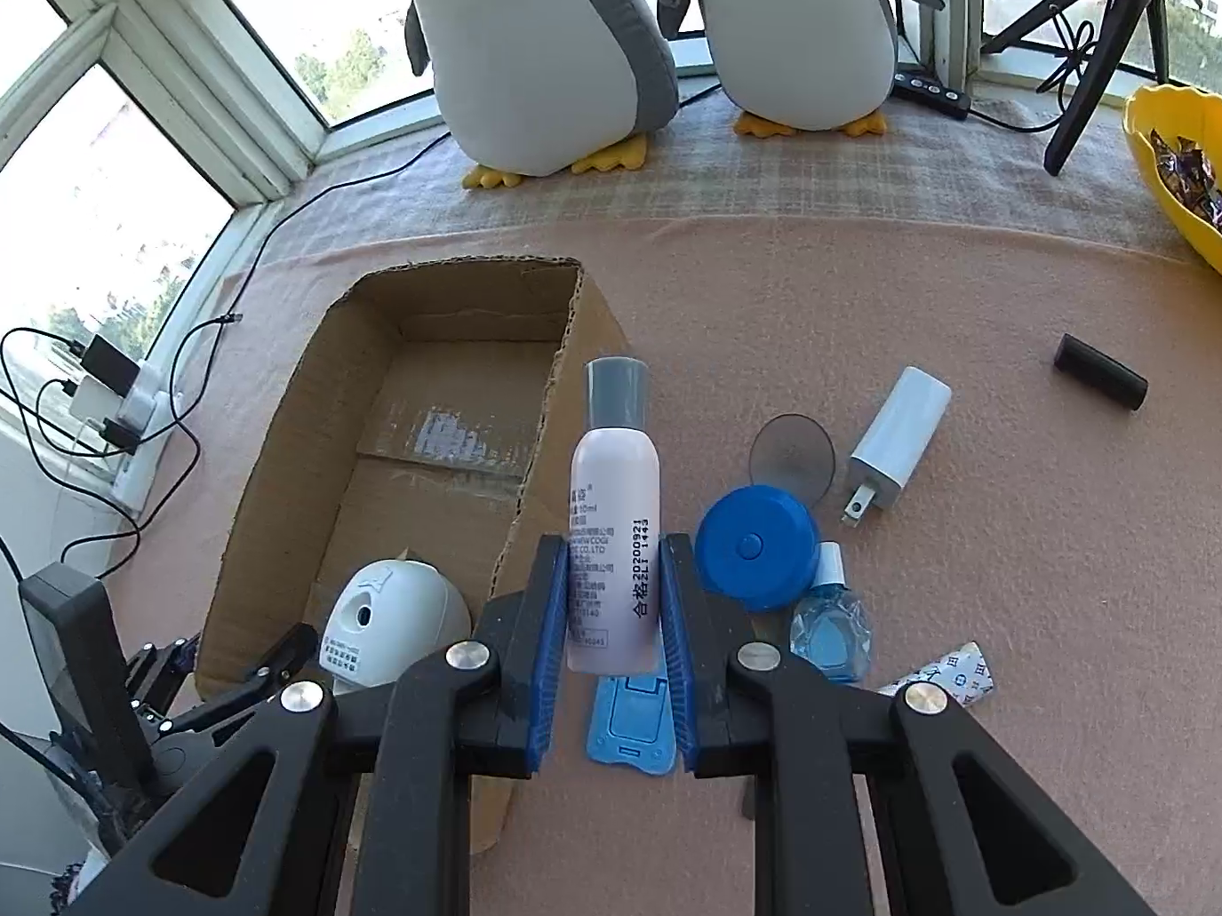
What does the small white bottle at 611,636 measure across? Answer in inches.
My estimate is 0.7 in.
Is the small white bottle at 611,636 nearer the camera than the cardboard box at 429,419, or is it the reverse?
It looks like the small white bottle is nearer.
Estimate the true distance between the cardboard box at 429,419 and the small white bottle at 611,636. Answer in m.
My estimate is 0.221 m.
